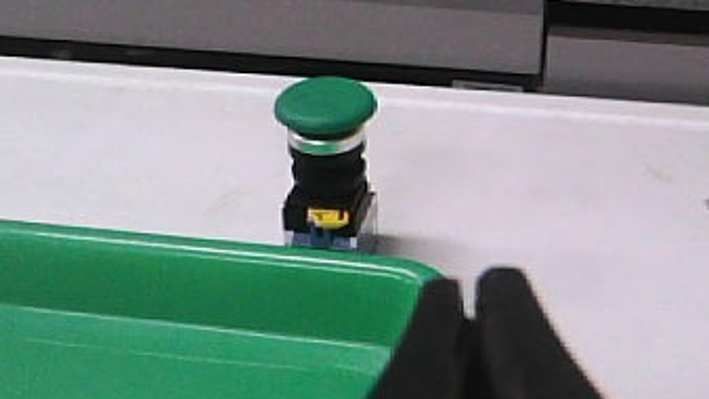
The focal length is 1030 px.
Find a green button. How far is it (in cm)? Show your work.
Position in the image: (324, 106)
Opposite edges: (275, 107), (376, 107)
Size in pixels = 376 - 275 = 101 px
True size ≈ 3.7 cm
Depth = focal length * true size / size in pixels = 1030 * 3.7 / 101 = 37.7 cm
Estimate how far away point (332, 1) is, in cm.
56.2
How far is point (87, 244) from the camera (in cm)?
39.2
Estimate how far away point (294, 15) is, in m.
0.57
